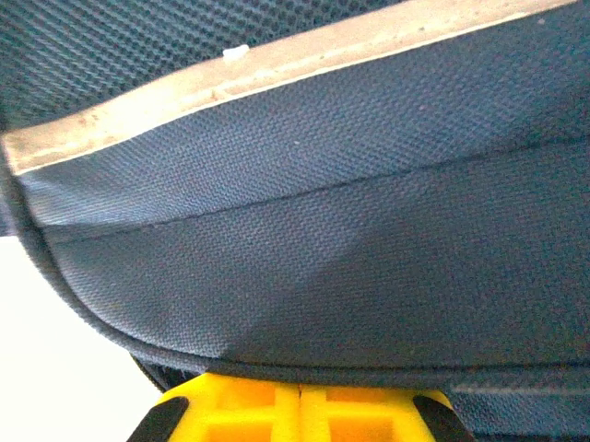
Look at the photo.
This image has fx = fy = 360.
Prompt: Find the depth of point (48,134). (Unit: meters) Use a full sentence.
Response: The estimated depth of point (48,134) from the camera is 0.081 meters.

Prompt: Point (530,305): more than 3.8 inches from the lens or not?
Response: No

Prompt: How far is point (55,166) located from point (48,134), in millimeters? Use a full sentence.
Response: The real-world distance between point (55,166) and point (48,134) is approximately 7 millimeters.

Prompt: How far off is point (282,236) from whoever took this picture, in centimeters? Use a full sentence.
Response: The z-distance from the camera to point (282,236) is 6.9 centimeters.

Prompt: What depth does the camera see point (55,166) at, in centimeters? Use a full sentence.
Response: The distance from the camera to point (55,166) is 8.1 centimeters.

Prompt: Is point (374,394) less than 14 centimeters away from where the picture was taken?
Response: Yes

